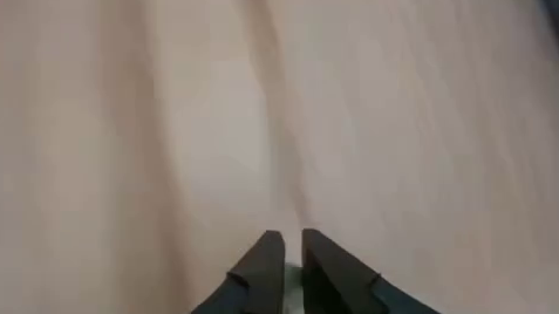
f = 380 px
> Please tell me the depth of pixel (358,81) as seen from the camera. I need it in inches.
Estimated at 6.2 in.
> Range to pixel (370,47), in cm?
About 16.1 cm from the camera.
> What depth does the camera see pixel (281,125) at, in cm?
It's about 14.7 cm away.
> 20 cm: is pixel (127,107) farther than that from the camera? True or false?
false
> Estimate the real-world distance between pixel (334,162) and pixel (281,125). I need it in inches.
~1.0 in
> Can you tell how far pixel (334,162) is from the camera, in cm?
The depth is 14.7 cm.
